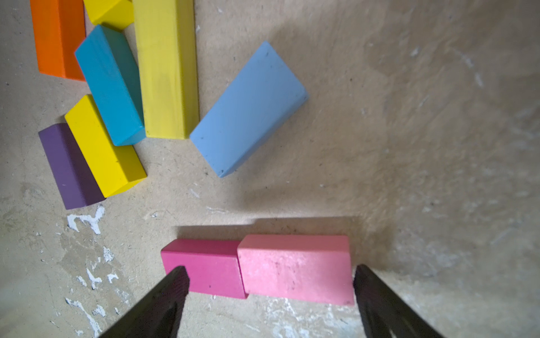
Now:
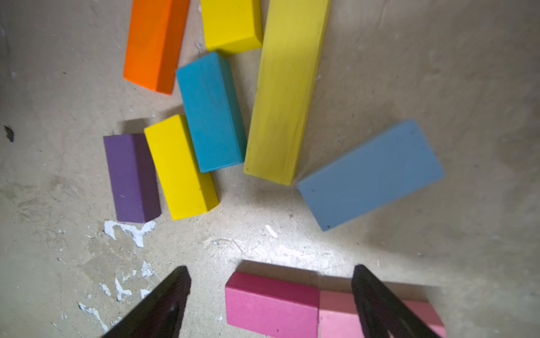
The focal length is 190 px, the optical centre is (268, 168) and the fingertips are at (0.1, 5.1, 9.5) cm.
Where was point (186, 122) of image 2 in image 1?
[93, 100]
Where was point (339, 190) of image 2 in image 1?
[223, 132]
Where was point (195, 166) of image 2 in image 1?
[109, 140]
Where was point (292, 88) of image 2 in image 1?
[164, 41]
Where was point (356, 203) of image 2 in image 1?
[240, 141]
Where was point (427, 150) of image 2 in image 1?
[284, 69]
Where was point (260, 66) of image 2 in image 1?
[135, 28]
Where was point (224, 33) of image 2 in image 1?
[100, 5]
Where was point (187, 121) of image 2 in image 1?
[93, 99]
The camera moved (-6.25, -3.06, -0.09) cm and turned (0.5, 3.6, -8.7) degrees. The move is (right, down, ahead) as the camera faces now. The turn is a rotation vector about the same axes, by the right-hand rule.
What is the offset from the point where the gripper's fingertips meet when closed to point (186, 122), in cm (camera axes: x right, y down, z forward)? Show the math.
Match in image 1: (93, 100)
Lens distortion: small
Corrected for the turn = (93, 100) rotated by (-0.5, -3.6, 8.7) degrees = (84, 70)
Disparity in x = 84 - 186 = -102 px
Pixels from centre = 84 - 268 = -184 px
Depth = (focal length * move right - pixels from centre * move ahead) / disparity = (190 * (-6.25) - (-184) * (-0.09)) / (-102) = (-1187.5 - 16.56) / (-102) = -1204.06 / (-102) = 11.8 cm
Right of the camera ~ -5.1 cm
Down from the camera ~ -2.7 cm
Offset = (right, down, depth) - fingertips = (-5.1, -2.7, 11.8) - (0.1, 5.1, 9.5) = (-5.2, -7.8, 2.3) cm
Would the fingertips close on that exact spot? no
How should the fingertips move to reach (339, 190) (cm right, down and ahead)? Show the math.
Match in image 1: (223, 132)
Lens distortion: small
Corrected for the turn = (223, 132) rotated by (-0.5, -3.6, 8.7) degrees = (216, 126)
Disparity in x = 216 - 339 = -123 px
Pixels from centre = 216 - 268 = -52 px
Depth = (focal length * move right - pixels from centre * move ahead) / disparity = (190 * (-6.25) - (-52) * (-0.09)) / (-123) = (-1187.5 - 4.68) / (-123) = -1192.18 / (-123) = 9.7 cm
Right of the camera = (x - centre x) * depth / focal length = (339 - 268) * 9.7 / 190 = 3.6 cm
Down from the camera = (y - centre y) * depth / focal length = (190 - 168) * 9.7 / 190 = 1.1 cm
Offset = (right, down, depth) - fingertips = (3.6, 1.1, 9.7) - (0.1, 5.1, 9.5) = (3.5, -4.0, 0.2) cm
Would the fingertips close on that exact spot? no
